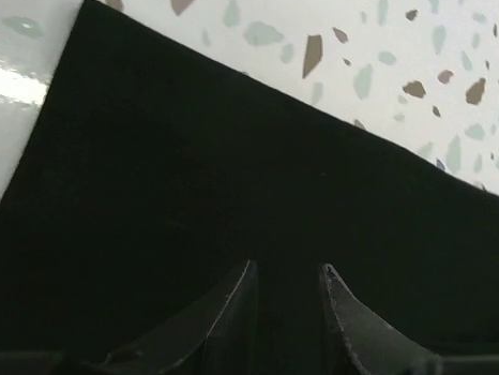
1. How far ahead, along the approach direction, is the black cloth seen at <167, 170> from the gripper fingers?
It's 2.7 in.
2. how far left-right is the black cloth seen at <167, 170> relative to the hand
Maybe 2.4 in left.
